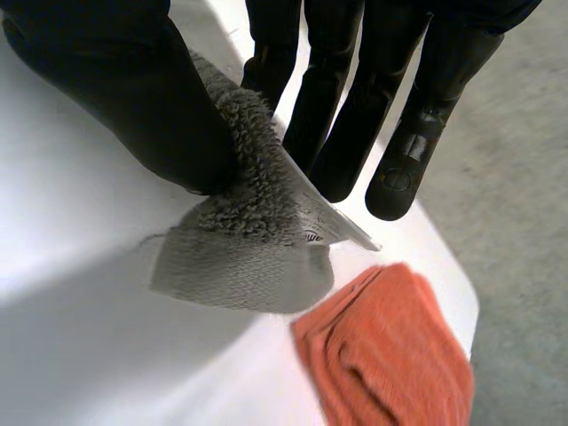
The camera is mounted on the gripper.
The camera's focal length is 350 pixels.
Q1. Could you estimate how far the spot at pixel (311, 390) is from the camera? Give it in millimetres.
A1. Close to 309 mm.

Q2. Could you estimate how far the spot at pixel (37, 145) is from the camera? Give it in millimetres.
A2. Close to 250 mm.

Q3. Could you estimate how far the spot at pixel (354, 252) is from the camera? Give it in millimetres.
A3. Close to 455 mm.

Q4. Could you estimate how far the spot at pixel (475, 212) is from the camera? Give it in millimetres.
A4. Close to 647 mm.

